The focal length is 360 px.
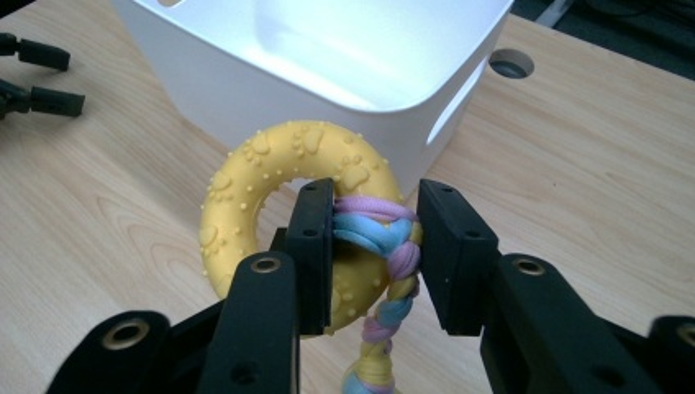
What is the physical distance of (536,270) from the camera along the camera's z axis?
2.76 inches

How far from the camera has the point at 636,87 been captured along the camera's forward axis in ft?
1.230

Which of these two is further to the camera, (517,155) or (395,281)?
(517,155)

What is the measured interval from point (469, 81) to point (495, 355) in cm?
22.3

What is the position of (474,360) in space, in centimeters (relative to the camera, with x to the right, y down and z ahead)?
(8.8, 11.3, 24.5)

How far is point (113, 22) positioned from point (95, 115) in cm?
15.5

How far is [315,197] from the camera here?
0.302 ft

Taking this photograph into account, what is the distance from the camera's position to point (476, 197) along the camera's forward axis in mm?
309

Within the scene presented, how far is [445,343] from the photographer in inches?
9.88

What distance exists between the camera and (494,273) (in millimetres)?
73

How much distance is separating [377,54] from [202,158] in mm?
199

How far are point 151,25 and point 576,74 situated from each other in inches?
16.04

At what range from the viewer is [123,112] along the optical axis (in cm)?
36.2

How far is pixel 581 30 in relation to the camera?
57.79 inches

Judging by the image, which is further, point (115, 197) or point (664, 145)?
point (664, 145)

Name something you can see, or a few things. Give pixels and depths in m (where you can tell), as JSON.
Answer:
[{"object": "yellow rubber ring toy", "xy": [281, 169]}, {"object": "white bin", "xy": [248, 91], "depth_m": 0.203}, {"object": "braided pastel rope", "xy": [386, 247]}]

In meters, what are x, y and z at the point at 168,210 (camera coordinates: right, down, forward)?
(-0.154, 0.012, 0.306)

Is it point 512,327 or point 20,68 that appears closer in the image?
point 512,327
